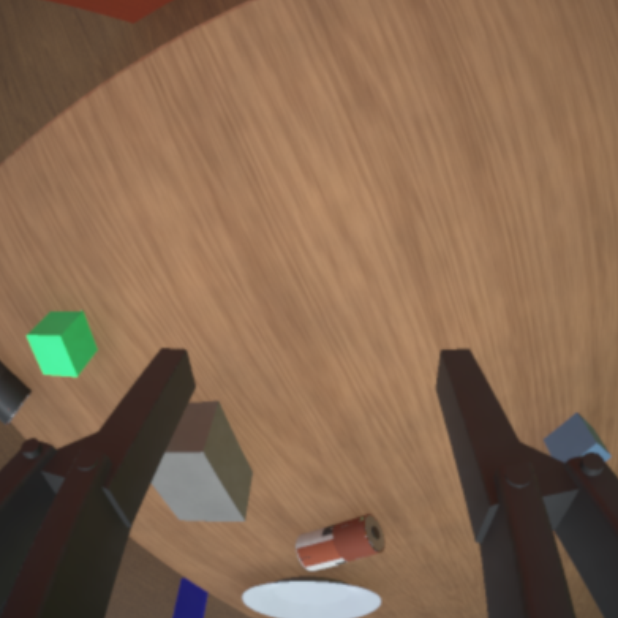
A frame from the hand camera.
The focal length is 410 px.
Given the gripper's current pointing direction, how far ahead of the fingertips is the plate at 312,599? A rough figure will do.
97 mm
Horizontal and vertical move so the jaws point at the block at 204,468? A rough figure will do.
Left 65 mm, then down 106 mm
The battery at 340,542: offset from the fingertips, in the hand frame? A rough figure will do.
Right 7 mm, then down 216 mm, then forward 72 mm
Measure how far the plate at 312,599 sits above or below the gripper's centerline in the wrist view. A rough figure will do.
Down 408 mm
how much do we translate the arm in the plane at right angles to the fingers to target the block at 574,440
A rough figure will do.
Right 162 mm, then down 127 mm
